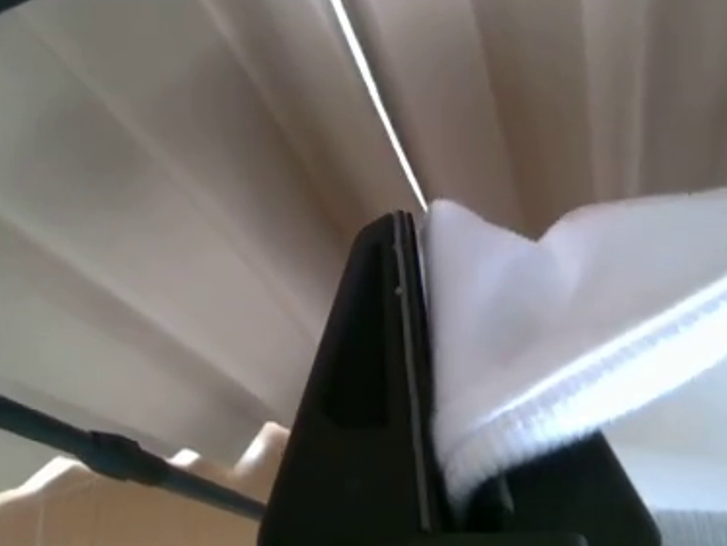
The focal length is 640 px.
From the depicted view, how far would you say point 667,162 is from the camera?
30.35 inches

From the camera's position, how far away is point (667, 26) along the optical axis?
1.945 ft

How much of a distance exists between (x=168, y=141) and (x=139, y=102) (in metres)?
0.05

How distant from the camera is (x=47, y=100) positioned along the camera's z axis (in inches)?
22.24

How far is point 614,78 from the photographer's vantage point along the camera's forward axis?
64.6 cm

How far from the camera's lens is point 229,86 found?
0.59 metres

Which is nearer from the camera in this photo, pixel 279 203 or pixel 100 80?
pixel 100 80

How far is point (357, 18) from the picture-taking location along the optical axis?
54.9 cm

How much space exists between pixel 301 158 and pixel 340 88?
101 mm

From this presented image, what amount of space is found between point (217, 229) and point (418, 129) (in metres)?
0.26

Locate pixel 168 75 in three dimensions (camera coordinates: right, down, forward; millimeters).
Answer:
(-177, -180, 572)

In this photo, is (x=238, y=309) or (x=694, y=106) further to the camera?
(x=238, y=309)

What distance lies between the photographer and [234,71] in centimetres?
57.9

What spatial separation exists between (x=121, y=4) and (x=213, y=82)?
0.340 feet

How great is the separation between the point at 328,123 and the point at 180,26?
0.570ft

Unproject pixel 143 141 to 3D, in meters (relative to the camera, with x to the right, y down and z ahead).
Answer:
(-0.219, -0.131, 0.629)

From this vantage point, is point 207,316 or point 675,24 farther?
point 207,316

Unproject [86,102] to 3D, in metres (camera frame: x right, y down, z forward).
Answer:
(-0.255, -0.158, 0.582)

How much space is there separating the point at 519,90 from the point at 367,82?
0.16m

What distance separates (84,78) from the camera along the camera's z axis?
0.56 meters

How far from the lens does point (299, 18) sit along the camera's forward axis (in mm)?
543
